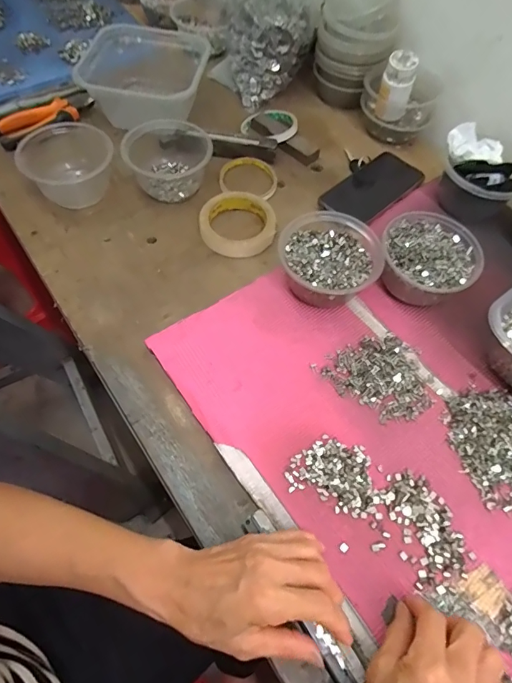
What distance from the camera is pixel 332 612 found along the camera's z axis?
30.4 cm

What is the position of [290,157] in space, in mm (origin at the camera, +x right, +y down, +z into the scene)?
(52, -275, 644)

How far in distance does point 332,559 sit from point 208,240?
0.389 meters

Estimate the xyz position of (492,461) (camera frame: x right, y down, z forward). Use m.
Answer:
(0.230, 0.117, 0.421)

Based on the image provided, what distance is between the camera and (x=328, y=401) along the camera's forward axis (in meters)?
0.456

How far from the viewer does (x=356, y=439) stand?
17.12 inches

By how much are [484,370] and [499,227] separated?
22.7 centimetres

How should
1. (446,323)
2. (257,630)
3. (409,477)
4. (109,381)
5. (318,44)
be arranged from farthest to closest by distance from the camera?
(318,44) > (446,323) > (109,381) > (409,477) > (257,630)

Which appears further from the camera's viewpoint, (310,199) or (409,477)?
(310,199)

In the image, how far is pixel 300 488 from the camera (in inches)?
16.06

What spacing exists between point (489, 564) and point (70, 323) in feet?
1.595

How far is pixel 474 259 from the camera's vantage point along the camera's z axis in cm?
49.2

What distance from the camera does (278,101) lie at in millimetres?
717

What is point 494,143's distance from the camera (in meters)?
0.571

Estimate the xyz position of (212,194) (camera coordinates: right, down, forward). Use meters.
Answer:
(-0.060, -0.203, 0.598)

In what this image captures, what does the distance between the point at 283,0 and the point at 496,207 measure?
17.08 inches

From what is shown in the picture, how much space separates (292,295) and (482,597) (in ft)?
1.135

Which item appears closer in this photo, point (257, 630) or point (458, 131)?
point (257, 630)

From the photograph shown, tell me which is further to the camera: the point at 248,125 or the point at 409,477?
the point at 248,125

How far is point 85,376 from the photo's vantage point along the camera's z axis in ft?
3.750

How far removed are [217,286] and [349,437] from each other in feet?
0.784

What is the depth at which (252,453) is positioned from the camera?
0.425m

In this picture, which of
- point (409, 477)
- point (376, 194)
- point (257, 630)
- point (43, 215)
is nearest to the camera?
point (257, 630)
